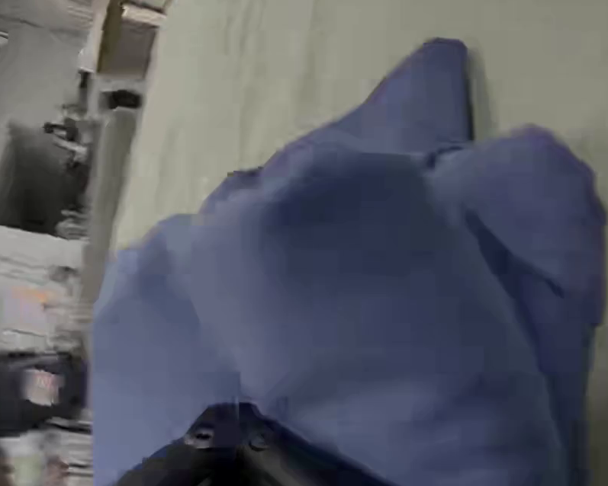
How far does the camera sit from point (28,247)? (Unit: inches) 239.9 in
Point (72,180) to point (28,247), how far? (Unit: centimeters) 138.9 cm
